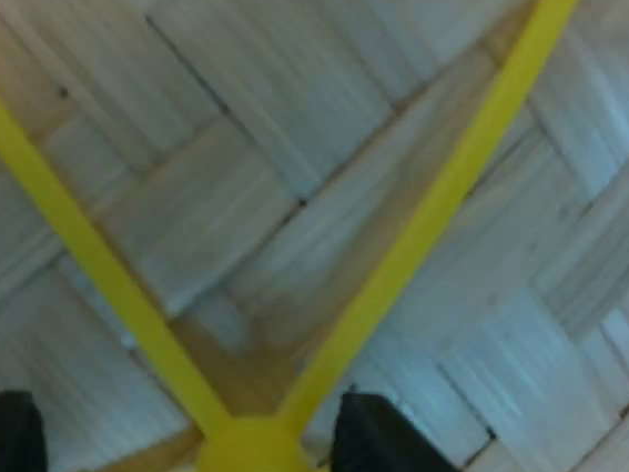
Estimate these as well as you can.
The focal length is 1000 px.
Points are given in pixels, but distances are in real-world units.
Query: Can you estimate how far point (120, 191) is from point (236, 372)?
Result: My estimate is 1 in.
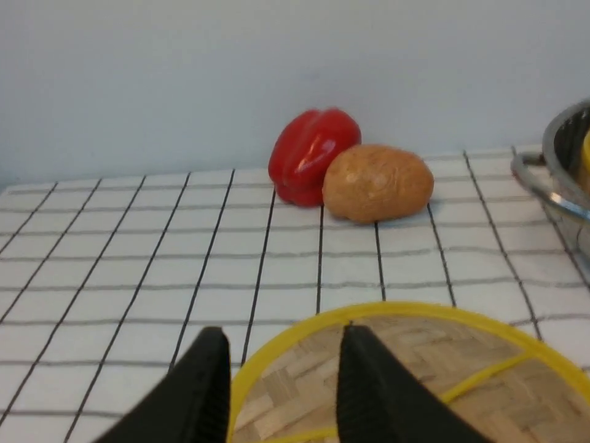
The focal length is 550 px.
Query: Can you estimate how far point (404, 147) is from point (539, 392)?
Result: My estimate is 12 in.
